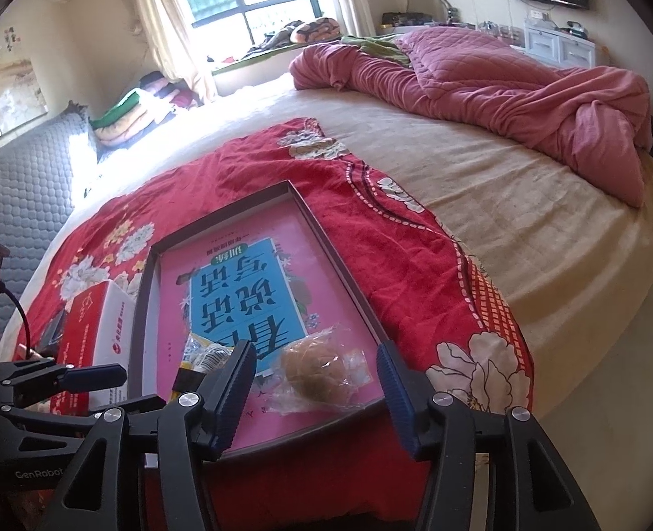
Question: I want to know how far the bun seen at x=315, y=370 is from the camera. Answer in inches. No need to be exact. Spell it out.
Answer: six inches

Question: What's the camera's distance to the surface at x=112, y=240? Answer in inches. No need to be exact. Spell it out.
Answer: nineteen inches

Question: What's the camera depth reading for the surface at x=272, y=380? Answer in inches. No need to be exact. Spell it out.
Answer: eight inches

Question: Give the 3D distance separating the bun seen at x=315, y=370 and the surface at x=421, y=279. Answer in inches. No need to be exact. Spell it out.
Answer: five inches

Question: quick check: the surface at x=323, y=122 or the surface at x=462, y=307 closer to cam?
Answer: the surface at x=462, y=307

